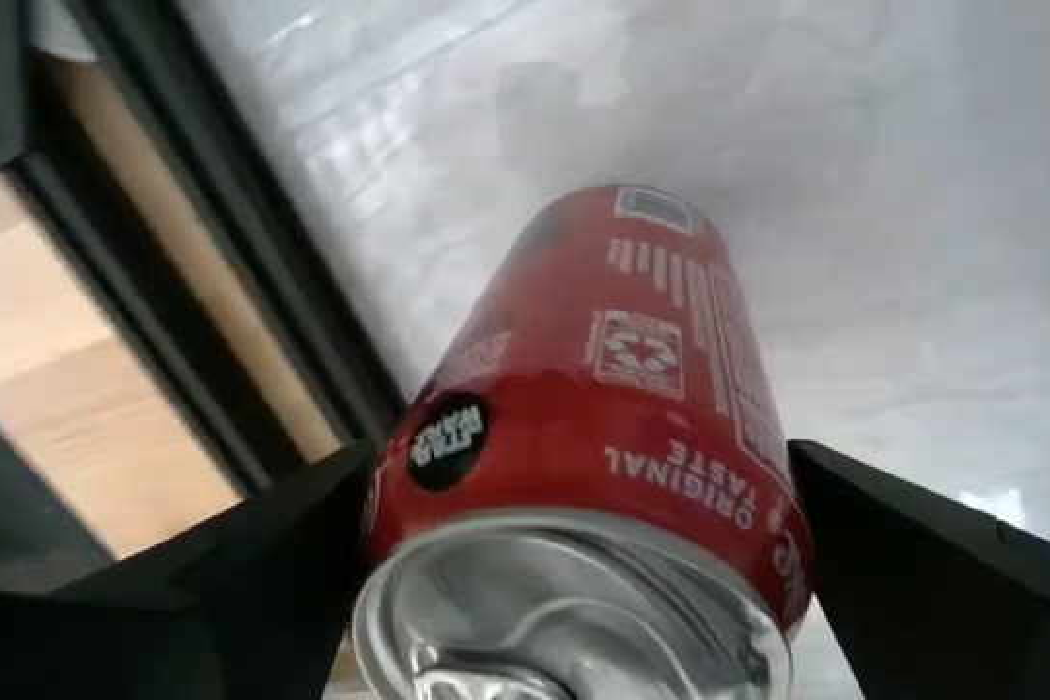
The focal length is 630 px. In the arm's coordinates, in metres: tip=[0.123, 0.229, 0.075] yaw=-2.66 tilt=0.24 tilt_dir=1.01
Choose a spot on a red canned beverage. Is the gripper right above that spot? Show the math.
Red canned beverage: pixel (592, 547)
Where the gripper would land: (575, 466)
Gap right in the image ~ 0.006 m
Gap up in the image ~ 0.018 m (measured in the arm's xy plane; from this camera angle, the point appears below the landing spot)
Image right, in the arm's axes = (cos(yaw), sin(yaw)) = (cos(-2.66), sin(-2.66)) = (-0.886, -0.463)
Image up, in the arm's axes = (-sin(yaw), cos(yaw)) = (0.463, -0.886)
Move = gap right * image right + gap up * image up = 0.006 * (-0.886, -0.463) + 0.018 * (0.463, -0.886) = (0.003, -0.019) m
Target = tip + move = (0.123, 0.229) + (0.003, -0.019) = (0.126, 0.210) m
Distance to move = sqrt(0.003**2 + (-0.019)**2) = 0.019 m
Lined up (within 0.02 m)? 0.019 < 0.02, so yes
